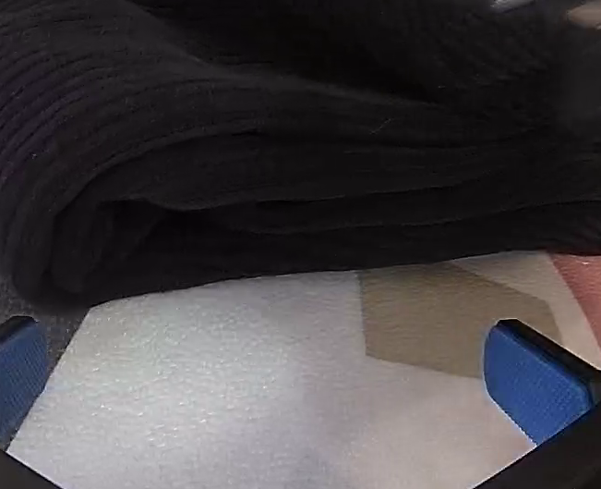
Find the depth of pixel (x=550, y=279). 9.8 in
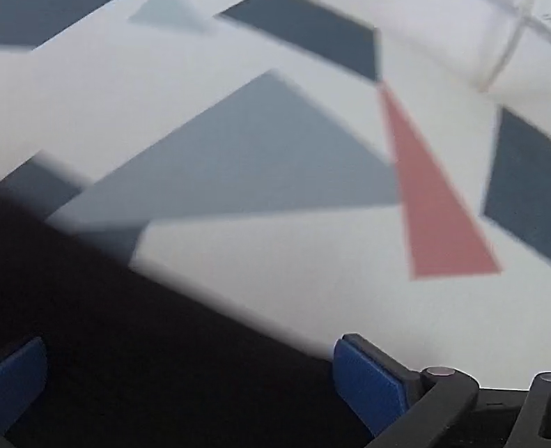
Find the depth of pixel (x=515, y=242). 9.9 in
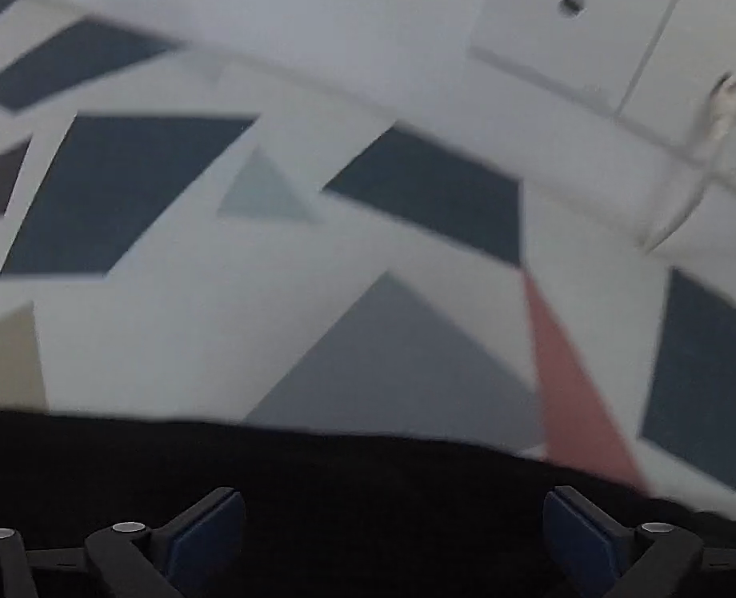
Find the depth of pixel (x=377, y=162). 12.8 in
